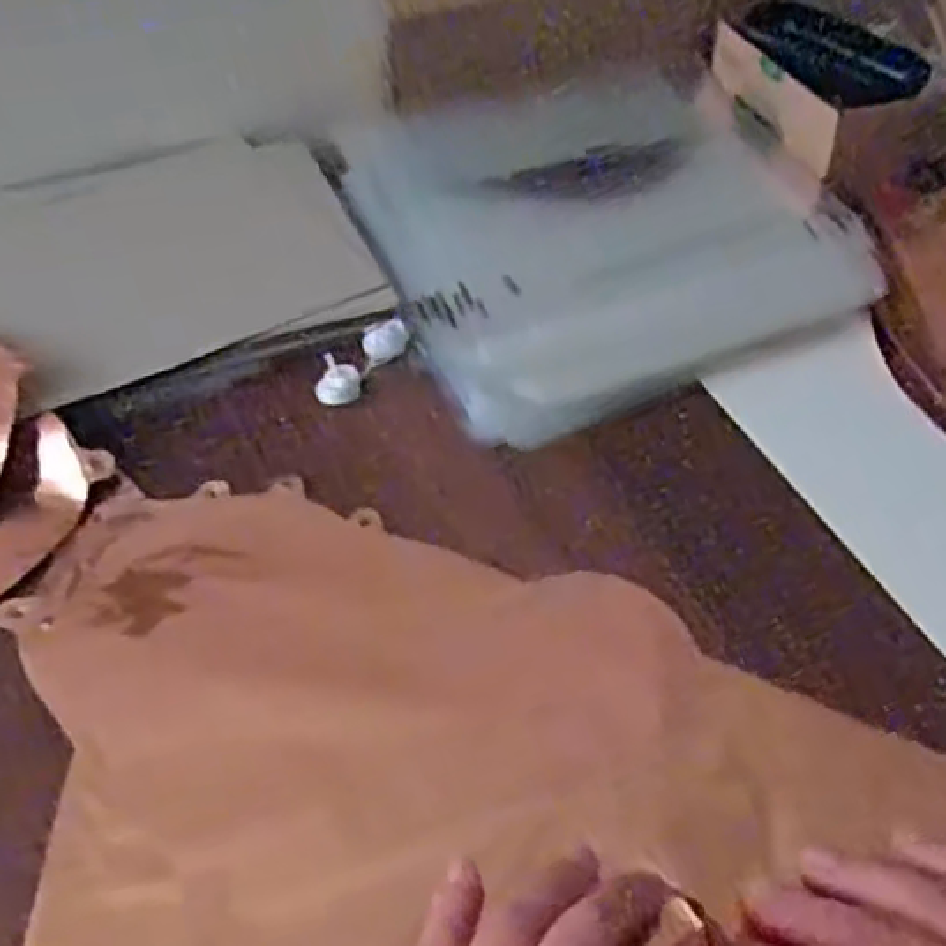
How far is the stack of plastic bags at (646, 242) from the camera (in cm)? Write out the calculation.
Edges: (432, 372), (841, 202)
True size ≈ 23.3 cm
Size in pixels = √((841 - 432)² + (372 - 202)²) = 443 px
Focal length ≈ 1100 px
Depth = focal length · true size / size in pixels = 1100 · 23.3 / 443 = 57.9 cm
